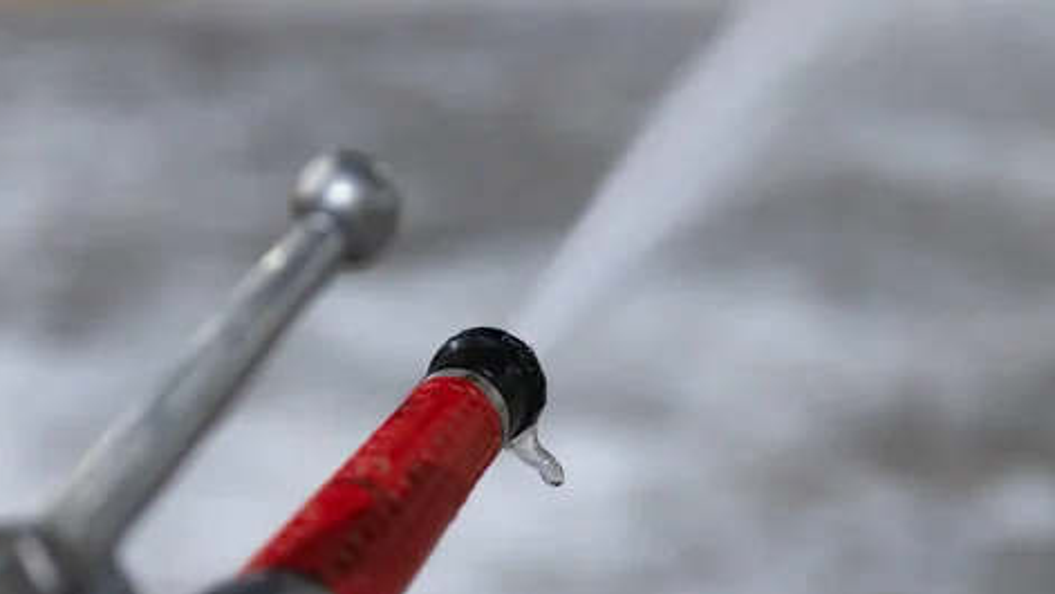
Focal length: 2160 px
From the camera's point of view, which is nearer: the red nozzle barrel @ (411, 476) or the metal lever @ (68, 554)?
metal lever
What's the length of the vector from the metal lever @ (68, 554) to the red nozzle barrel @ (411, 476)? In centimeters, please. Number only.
9.1
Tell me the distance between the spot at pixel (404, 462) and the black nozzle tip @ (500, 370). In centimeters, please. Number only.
4.7
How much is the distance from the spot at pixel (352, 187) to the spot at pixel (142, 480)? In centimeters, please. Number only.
14.1
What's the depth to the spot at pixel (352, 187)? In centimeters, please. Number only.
51.1
